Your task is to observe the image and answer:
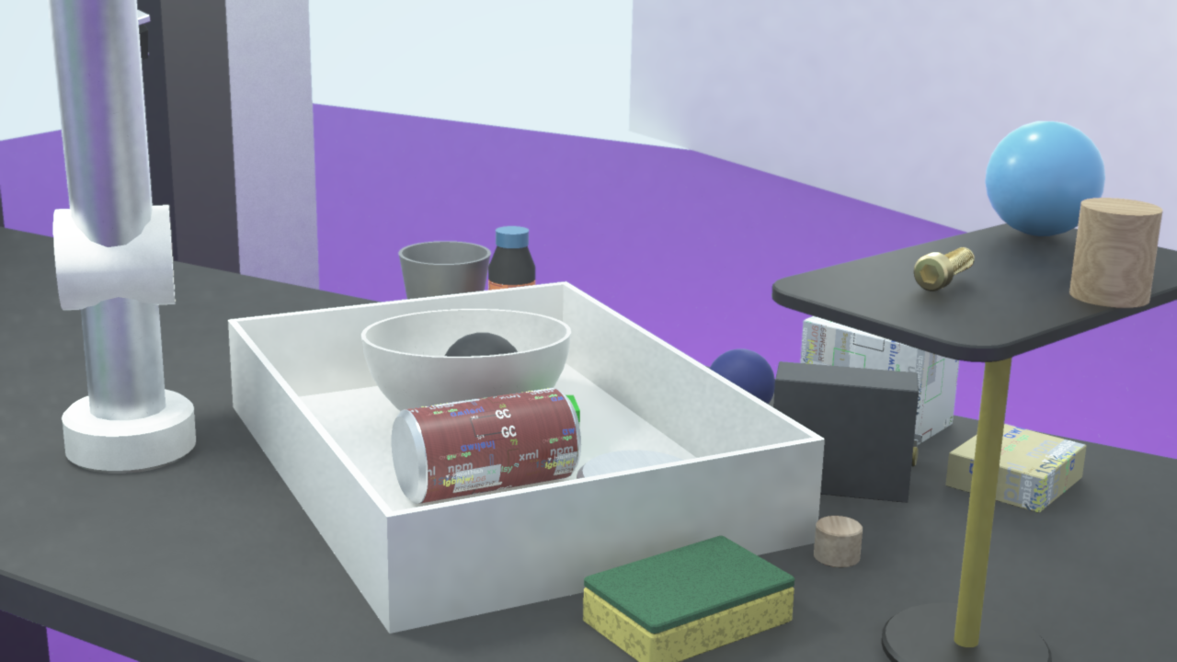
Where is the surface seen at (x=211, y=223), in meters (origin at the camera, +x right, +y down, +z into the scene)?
(-0.656, -0.187, 2.536)

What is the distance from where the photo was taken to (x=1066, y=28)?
4359 millimetres

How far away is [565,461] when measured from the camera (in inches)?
40.54

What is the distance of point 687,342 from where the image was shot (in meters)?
3.651

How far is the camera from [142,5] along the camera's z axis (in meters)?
2.367

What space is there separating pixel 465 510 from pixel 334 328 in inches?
15.62

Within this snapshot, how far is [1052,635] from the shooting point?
86.6 centimetres

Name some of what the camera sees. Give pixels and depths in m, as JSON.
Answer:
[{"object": "bolt", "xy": [942, 268], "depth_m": 0.730}, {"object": "ball", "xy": [1044, 177], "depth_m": 0.817}]

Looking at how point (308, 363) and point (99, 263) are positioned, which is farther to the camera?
point (308, 363)

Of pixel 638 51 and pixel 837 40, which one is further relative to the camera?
pixel 638 51

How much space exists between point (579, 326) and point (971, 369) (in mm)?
2424

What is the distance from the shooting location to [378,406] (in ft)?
3.912

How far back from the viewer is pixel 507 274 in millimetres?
1307

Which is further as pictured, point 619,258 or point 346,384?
point 619,258

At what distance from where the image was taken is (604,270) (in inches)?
168.14

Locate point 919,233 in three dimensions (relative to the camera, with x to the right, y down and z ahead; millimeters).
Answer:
(1089, -323, 4795)

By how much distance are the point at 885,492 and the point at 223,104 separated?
1.767 metres

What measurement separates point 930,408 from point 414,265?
0.480 m
